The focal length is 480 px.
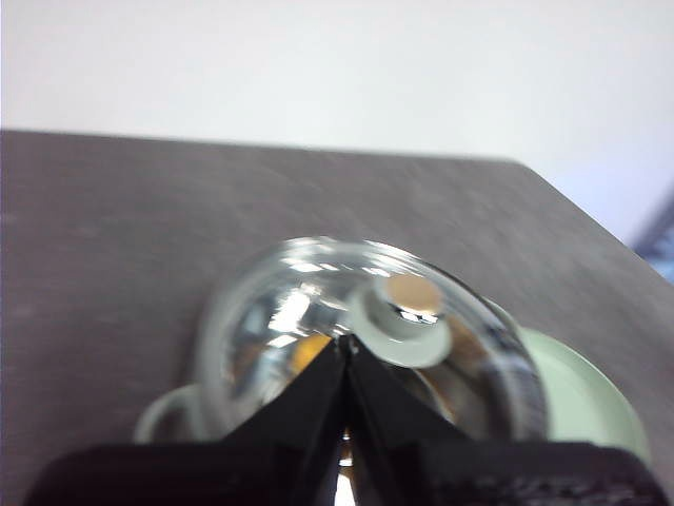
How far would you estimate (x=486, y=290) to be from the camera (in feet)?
2.148

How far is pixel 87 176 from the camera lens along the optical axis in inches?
24.05

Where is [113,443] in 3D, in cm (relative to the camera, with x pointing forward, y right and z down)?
(36.8, -17.7, 14.5)

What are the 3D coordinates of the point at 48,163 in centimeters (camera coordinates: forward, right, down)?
(60.8, -37.4, -11.4)

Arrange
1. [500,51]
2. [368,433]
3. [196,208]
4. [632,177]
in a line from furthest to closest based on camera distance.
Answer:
[632,177] > [500,51] > [196,208] > [368,433]

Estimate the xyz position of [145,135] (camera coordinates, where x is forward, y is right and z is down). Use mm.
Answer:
(723, -299, -178)

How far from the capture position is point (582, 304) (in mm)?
694

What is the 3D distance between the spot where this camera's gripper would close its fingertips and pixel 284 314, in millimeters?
263

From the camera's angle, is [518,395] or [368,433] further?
[518,395]

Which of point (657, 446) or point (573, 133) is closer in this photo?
point (657, 446)

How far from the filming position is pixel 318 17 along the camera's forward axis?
715 mm

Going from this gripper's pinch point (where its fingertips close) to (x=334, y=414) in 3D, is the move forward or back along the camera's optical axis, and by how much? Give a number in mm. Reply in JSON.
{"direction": "back", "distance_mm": 27}

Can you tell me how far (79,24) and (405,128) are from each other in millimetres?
551

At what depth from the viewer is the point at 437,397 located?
42.1 cm

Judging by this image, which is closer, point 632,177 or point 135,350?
point 135,350

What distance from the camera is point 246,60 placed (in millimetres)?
713

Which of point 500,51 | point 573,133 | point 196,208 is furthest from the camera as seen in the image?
point 573,133

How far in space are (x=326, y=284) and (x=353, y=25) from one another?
19.88 inches

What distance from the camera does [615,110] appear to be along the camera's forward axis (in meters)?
1.110

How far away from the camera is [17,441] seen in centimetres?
34.9

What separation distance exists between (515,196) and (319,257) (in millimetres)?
640

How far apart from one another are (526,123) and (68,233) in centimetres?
89.0

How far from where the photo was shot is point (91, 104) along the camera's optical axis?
0.665 metres

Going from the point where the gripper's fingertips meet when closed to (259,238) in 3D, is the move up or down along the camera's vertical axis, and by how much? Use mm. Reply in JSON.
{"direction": "up", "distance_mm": 46}

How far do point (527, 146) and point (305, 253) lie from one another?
0.847 meters

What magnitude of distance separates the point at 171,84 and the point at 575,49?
29.91 inches

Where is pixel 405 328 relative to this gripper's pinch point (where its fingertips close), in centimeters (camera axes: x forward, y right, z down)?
(14.9, 3.6, 1.7)
